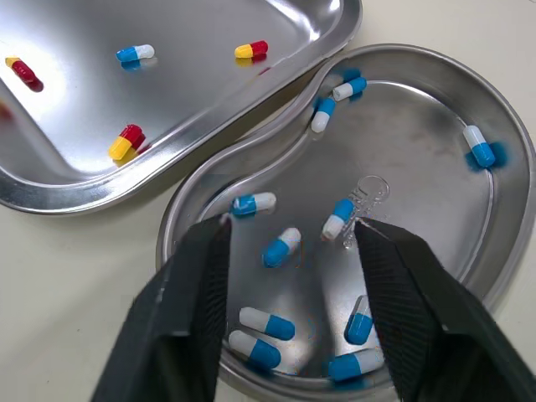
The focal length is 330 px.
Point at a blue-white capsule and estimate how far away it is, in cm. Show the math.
Position in the image: (341, 213)
Edge pixels: (326, 238), (350, 201)
Size in pixels = sqrt((350 - 326)**2 + (238 - 201)**2) = 44 px
Actual size ~ 2.1 cm
Distance from the camera = focal length * actual size / size in pixels = 330 * 2.1 / 44 = 15.8 cm
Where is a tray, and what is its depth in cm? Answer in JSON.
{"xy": [59, 169], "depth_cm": 15.7}
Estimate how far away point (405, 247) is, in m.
0.078
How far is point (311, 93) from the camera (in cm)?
15.2
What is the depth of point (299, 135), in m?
0.165
